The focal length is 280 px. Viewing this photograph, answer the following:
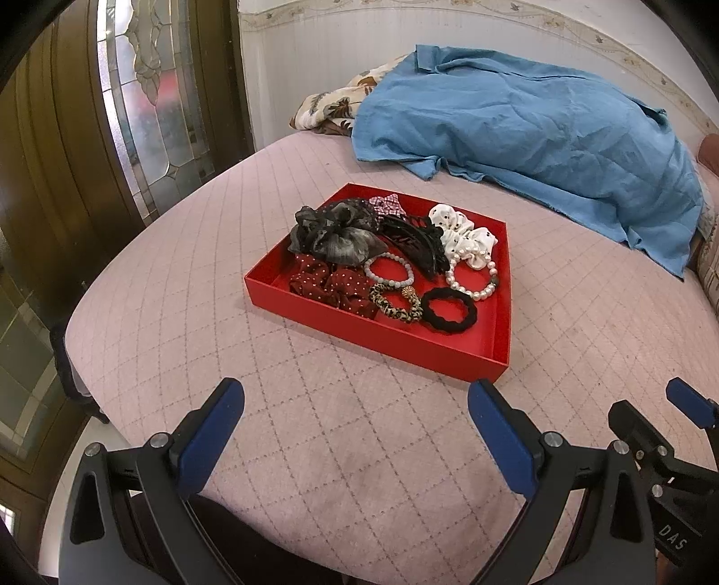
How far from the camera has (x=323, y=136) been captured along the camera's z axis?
66.9cm

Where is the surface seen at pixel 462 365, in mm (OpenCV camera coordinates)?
(81, 48, 197)

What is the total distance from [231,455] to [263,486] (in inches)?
1.34

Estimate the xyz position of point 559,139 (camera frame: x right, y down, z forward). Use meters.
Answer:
(0.430, -0.345, 0.391)

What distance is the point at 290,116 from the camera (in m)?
0.942

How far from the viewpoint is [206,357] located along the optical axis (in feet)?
0.726

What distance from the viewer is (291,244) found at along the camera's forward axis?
27.0 centimetres

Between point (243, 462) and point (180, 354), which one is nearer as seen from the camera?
point (243, 462)

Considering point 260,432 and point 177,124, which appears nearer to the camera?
point 260,432

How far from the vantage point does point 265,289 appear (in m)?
0.234

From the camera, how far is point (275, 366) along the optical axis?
0.713 ft

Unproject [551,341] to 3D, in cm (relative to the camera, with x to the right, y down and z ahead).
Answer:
(20.5, 4.2, 23.7)

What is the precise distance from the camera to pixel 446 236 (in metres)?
0.312

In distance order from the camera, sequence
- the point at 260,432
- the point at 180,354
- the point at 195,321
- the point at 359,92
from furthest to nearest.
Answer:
the point at 359,92, the point at 195,321, the point at 180,354, the point at 260,432

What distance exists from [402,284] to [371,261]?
0.051 m

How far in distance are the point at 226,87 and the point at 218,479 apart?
118.1 cm

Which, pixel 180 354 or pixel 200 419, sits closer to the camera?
pixel 200 419

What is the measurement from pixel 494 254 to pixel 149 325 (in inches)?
16.79

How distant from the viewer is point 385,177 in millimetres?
490

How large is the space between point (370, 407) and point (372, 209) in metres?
0.214

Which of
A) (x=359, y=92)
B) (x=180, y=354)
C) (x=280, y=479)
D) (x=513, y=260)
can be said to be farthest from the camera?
(x=359, y=92)

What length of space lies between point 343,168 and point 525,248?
1.258ft

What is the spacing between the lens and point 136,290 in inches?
11.25
